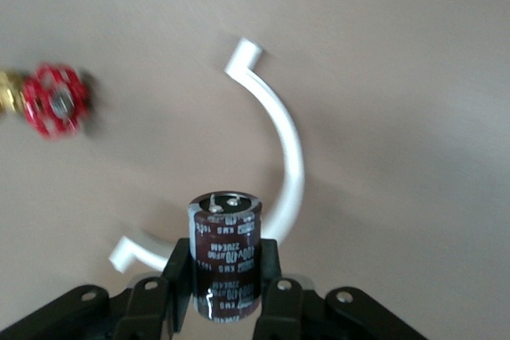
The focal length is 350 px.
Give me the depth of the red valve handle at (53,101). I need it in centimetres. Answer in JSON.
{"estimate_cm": 22.5}

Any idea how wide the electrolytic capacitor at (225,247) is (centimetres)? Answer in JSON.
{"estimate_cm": 2.7}

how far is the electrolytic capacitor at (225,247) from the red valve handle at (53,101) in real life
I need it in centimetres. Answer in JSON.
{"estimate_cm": 16.7}

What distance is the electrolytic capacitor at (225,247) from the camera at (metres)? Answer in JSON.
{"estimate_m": 0.129}

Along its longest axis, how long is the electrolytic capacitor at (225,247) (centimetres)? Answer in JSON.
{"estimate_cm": 5.2}

